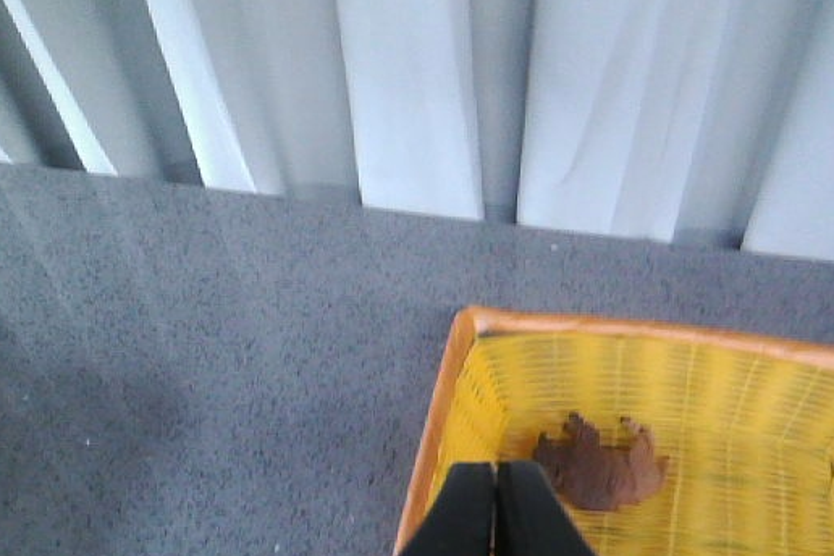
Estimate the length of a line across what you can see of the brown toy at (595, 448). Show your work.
True size ≈ 6.4 cm
Edge pixels: (572, 414), (631, 503)
Apparent size = √((631 − 572)² + (503 − 414)²) = 107 px
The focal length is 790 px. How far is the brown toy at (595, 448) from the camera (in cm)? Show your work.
Distance = focal length × true size / apparent size = 790 × 6.4 / 107 = 47.3 cm
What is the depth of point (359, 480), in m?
0.503
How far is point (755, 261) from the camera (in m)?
0.629
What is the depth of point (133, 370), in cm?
55.1
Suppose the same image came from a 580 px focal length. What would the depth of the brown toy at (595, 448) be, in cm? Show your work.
Distance = focal length × true size / apparent size = 580 × 6.4 / 107 = 34.7 cm
